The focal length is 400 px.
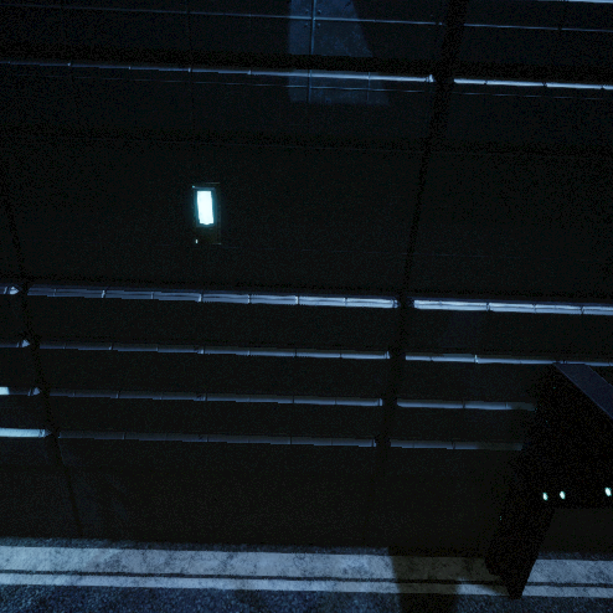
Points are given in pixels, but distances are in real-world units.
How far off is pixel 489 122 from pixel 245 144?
3.26 m

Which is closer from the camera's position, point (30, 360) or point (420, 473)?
point (30, 360)

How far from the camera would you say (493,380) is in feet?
23.0

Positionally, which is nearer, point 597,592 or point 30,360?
point 30,360

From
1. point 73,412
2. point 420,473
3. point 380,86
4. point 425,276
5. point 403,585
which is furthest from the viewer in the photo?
point 403,585

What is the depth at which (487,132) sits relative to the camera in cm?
522

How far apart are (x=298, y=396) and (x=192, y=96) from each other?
4.98 m

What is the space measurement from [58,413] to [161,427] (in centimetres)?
180

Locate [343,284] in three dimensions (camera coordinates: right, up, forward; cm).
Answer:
(57, 36, 632)

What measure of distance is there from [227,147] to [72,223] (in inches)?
103

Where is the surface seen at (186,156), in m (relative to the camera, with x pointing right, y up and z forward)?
(-1.69, 2.11, 5.33)

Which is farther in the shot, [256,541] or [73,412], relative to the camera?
[256,541]

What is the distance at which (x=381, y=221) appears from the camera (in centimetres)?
590

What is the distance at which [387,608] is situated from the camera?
809 cm

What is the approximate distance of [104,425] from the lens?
706 cm

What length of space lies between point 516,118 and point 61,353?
24.9ft

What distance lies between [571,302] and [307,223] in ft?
14.8

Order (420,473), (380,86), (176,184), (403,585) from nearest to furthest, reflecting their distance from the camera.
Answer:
(380,86) → (176,184) → (420,473) → (403,585)

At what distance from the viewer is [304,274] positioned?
20.4 ft

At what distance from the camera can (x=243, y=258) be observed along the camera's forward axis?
6043 millimetres

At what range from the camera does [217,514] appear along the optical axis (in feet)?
27.8

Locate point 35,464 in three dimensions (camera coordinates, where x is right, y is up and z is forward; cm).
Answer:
(-506, -292, 740)

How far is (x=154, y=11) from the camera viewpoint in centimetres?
438
